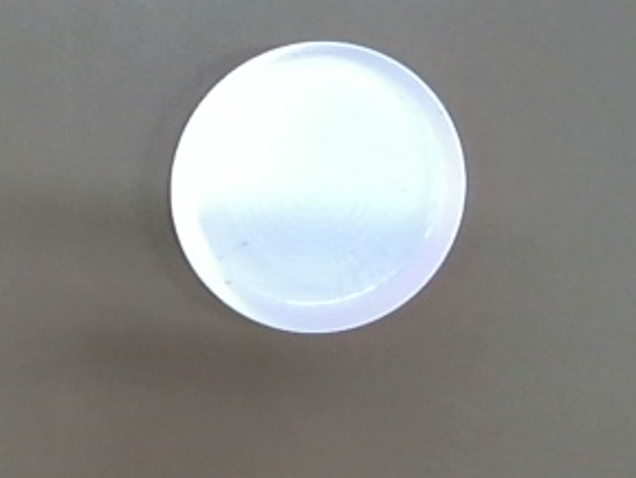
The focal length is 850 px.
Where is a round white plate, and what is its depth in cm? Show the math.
Position in the image: (318, 179)
Edges: (172, 187), (465, 187)
Span in the image = 465 - 172 = 293 px
True span ≈ 18.4 cm
Distance from the camera = focal length × true span / span in the image = 850 × 18.4 / 293 = 53.4 cm
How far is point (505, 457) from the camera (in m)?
0.590
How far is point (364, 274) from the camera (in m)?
0.554
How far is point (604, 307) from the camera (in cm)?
56.6
